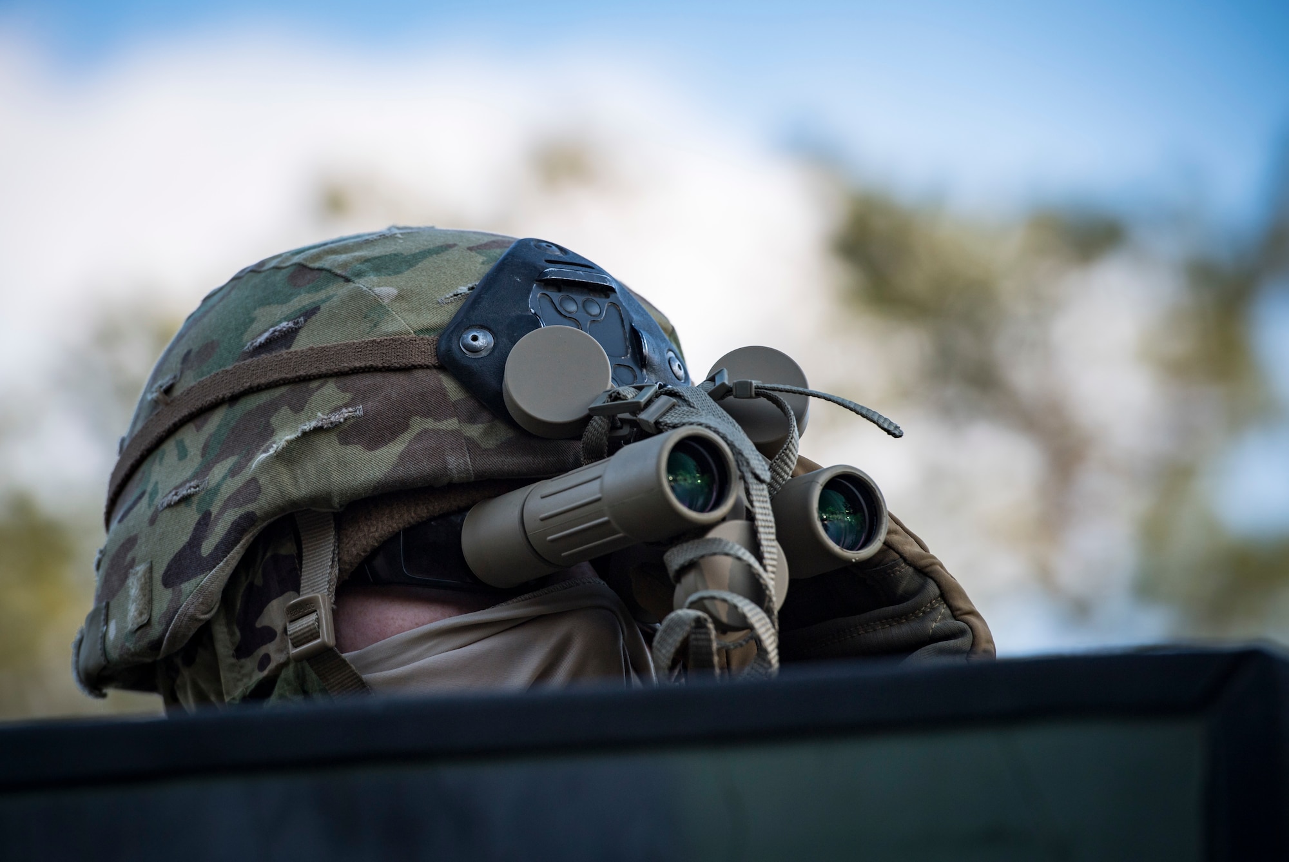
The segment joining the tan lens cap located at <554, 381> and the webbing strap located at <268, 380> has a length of 14 centimeters.
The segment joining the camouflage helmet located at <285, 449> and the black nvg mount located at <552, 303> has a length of 13 centimeters.
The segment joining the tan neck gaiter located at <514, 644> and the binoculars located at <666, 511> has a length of 14 centimeters.
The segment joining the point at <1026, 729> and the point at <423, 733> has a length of 16 centimeters.
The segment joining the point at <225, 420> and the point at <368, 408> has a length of 8 centimeters.
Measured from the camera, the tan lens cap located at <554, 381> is 78 centimeters away.
